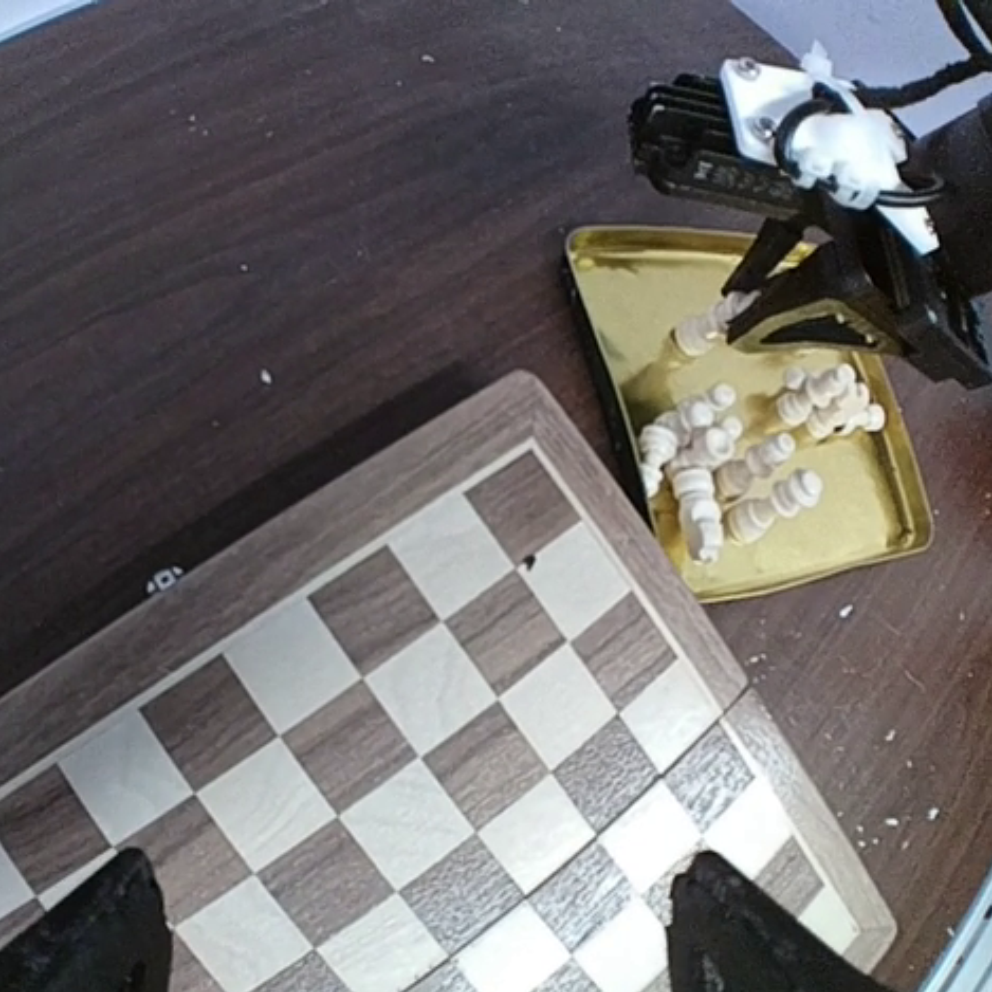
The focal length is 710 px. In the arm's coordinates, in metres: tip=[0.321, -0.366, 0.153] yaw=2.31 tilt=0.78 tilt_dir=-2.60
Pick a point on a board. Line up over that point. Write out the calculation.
Board: pixel (419, 745)
Where the gripper would land: (347, 832)
Error right in the image ≈ 0.021 m
Error up in the image ≈ 0.028 m
Image right, in the arm's axes = (cos(yaw), sin(yaw)) = (cos(2.31), sin(2.31)) = (-0.674, 0.739)
Image up, in the arm's axes = (-sin(yaw), cos(yaw)) = (-0.739, -0.674)
Move = error right · image right + error up · image up = 0.021 · (-0.674, 0.739) + 0.028 · (-0.739, -0.674) = (-0.035, -0.003) m
Target = tip + move = (0.321, -0.366) + (-0.035, -0.003) = (0.286, -0.369) m
Length of the move = √((-0.035)² + (-0.003)²) = 0.035 m
Lined up to begin with (within 0.02 m)? 0.035 ≥ 0.02, so no
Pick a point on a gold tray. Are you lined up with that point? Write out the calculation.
Gold tray: pixel (639, 276)
Where the gripper would land: (347, 832)
Error right in the image ≈ 0.130 m
Error up in the image ≈ 0.237 m
Image right, in the arm's axes = (cos(yaw), sin(yaw)) = (cos(2.31), sin(2.31)) = (-0.674, 0.739)
Image up, in the arm's axes = (-sin(yaw), cos(yaw)) = (-0.739, -0.674)
Move = error right · image right + error up · image up = 0.130 · (-0.674, 0.739) + 0.237 · (-0.739, -0.674) = (-0.263, -0.064) m
Target = tip + move = (0.321, -0.366) + (-0.263, -0.064) = (0.058, -0.430) m
Length of the move = √((-0.263)² + (-0.064)²) = 0.271 m
Lined up (within 0.02 m)? 0.271 ≥ 0.02, so no
